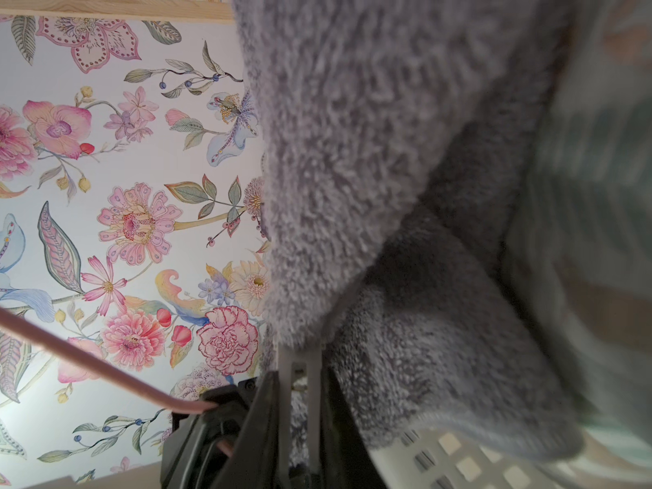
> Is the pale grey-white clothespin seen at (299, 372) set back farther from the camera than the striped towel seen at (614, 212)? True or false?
true
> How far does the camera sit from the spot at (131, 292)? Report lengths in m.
0.517 m
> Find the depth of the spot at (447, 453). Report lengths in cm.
13.4 cm
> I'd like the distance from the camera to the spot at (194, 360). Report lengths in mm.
587 mm
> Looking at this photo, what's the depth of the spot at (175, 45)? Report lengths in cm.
49.8 cm
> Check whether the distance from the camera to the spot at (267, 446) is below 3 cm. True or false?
false
